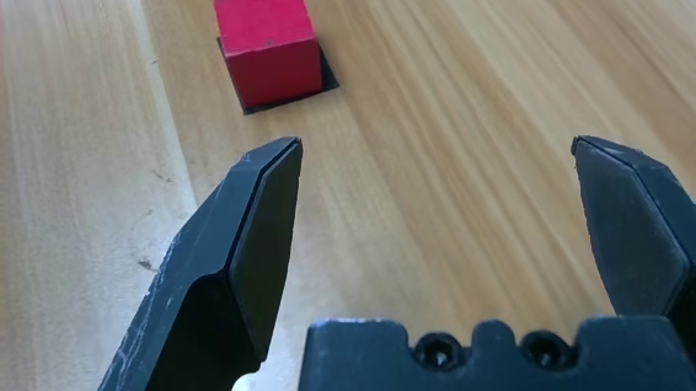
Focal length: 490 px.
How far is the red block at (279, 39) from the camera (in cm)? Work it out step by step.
Actual size ~ 4.0 cm
Edge pixels: (224, 57), (313, 28)
Size in pixels = sqrt((313 - 224)**2 + (57 - 28)**2) = 94 px
Depth = focal length * actual size / size in pixels = 490 * 4.0 / 94 = 20.9 cm
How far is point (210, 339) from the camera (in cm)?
7.9
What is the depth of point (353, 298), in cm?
19.2
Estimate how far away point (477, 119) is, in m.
0.241
